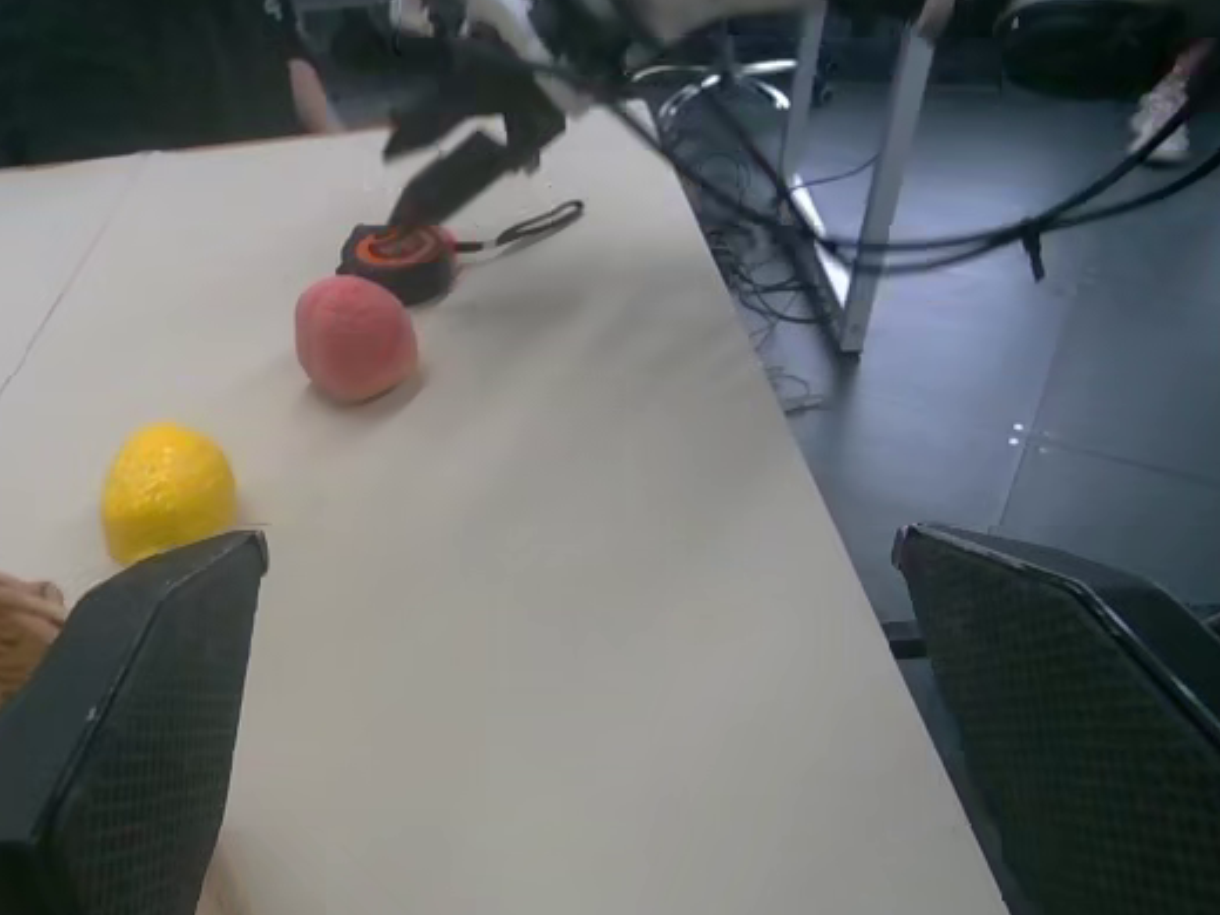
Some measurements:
Please work out how wide the peach at [353, 329] is.
0.055 meters
depth from camera for the peach at [353, 329]
0.428 meters
